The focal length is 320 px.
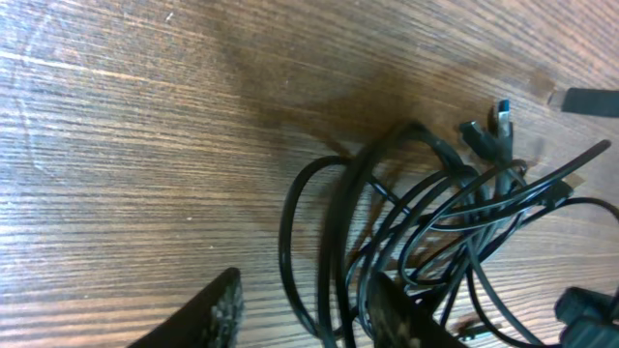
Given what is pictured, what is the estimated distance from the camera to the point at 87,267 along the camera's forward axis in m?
0.100

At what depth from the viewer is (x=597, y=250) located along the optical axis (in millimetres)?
279

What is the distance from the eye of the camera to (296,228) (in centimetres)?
12.9

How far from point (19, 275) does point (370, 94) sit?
0.128m

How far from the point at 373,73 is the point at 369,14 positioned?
0.065 feet

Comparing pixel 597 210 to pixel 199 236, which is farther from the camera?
pixel 597 210

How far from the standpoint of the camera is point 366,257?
142 millimetres

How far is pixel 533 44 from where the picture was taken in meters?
0.142

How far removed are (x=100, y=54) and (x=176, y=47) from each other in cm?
1.9

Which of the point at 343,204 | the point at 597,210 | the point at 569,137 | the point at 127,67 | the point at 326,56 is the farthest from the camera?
the point at 597,210

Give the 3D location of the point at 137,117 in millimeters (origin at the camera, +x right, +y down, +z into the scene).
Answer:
(-49, -16, 89)

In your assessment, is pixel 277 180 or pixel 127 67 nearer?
pixel 127 67

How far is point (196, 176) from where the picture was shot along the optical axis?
0.338 feet

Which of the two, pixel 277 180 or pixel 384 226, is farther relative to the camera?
pixel 384 226

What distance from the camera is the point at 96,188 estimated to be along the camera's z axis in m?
0.092

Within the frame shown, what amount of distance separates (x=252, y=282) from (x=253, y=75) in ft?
0.273

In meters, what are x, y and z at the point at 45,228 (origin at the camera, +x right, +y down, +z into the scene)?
(-0.077, 0.016, 0.091)

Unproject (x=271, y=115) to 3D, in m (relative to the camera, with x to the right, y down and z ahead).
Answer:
(-0.013, -0.020, 0.105)

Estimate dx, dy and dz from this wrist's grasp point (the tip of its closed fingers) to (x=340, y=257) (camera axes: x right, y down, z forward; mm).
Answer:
(14, 2, 40)

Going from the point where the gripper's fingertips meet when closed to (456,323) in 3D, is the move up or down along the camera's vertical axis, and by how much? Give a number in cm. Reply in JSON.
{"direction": "down", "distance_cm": 7.2}

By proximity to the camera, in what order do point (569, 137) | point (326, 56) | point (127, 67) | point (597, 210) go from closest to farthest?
point (127, 67) → point (326, 56) → point (569, 137) → point (597, 210)

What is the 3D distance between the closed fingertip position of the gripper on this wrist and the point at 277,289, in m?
0.048

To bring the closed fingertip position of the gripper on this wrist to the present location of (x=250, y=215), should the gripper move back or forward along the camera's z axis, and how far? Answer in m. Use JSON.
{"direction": "forward", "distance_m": 0.022}

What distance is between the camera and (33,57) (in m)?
0.075

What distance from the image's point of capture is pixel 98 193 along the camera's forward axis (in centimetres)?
9.3

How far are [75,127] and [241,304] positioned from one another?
69 millimetres

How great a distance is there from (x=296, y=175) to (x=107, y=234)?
0.065m
